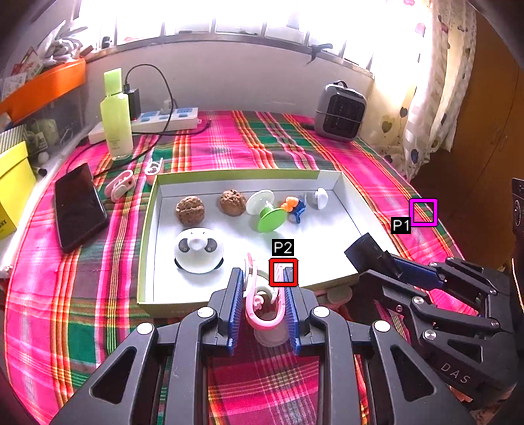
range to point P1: 306 mm
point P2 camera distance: 113 mm
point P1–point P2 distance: 366 mm
